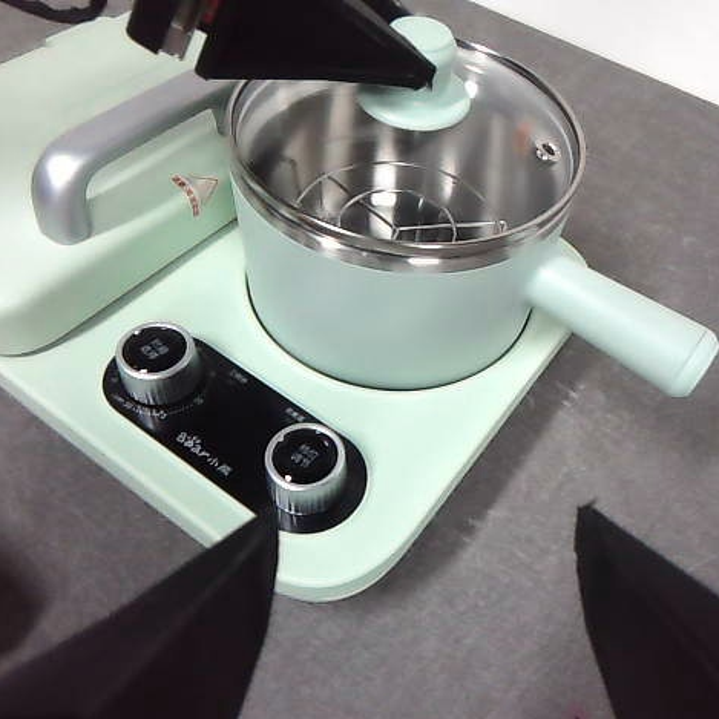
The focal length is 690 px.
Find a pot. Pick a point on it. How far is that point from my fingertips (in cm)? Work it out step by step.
Where the fingertips would meet: pixel (431, 531), depth ≈ 12.3 cm
Pot: pixel (408, 272), depth ≈ 27.1 cm
Forward = object depth - fingertip depth = 27.1 - 12.3 = 14.8 cm
Right of the fingertips ≈ -0.8 cm
Down from the fingertips ≈ -6.7 cm
Total distance = √(forward² + right² + down²) = √(14.8² + (-0.8)² + (-6.7)²) = 16.3 cm
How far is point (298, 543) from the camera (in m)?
0.281
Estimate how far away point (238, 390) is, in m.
0.321
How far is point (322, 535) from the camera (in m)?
0.285
